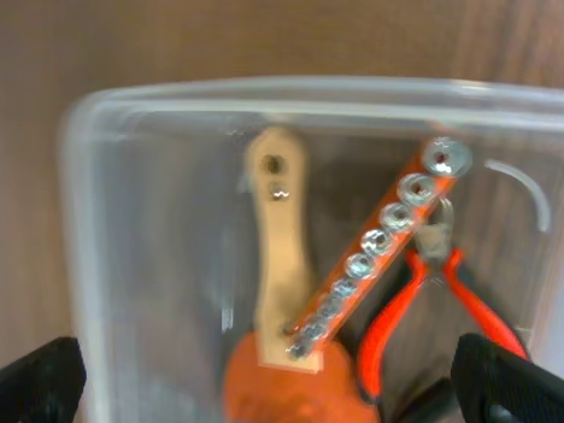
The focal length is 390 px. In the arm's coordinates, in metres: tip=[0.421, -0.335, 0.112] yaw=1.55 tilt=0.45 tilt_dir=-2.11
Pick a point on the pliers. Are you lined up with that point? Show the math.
Pliers: at (434, 260)
Going straight down, the gripper lands at: (346, 250)
Offset right in the picture ≈ 0.037 m
Offset up in the picture ≈ -0.007 m
Picture right, in the arm's axes = (cos(yaw), sin(yaw)) = (cos(1.55), sin(1.55)) = (0.021, 1.000)
Picture up, in the arm's axes = (-sin(yaw), cos(yaw)) = (-1.000, 0.021)
Move = offset right × picture right + offset up × picture up = 0.037 × (0.021, 1.000) + (-0.007) × (-1.000, 0.021) = (0.008, 0.037) m
Target = tip + move = (0.421, -0.335) + (0.008, 0.037) = (0.429, -0.298) m
Length of the move = √(0.008² + 0.037²) = 0.038 m
Lined up (within 0.02 m)? 0.038 ≥ 0.02, so no
